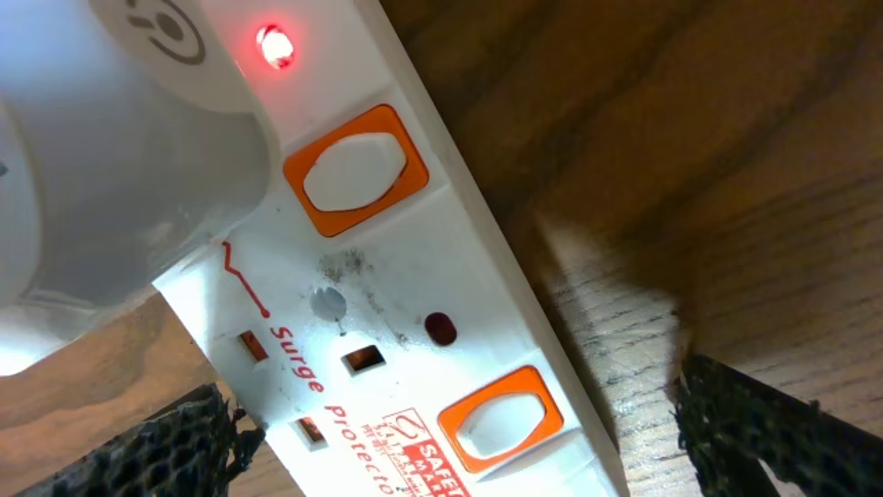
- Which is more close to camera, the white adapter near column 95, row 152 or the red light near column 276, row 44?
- the white adapter
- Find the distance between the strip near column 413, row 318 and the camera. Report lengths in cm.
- approximately 7.9 centimeters
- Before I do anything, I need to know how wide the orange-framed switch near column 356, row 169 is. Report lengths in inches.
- approximately 0.8 inches
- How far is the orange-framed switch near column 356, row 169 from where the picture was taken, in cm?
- approximately 7.4 centimeters
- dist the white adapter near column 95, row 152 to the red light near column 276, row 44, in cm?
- approximately 3.4 centimeters
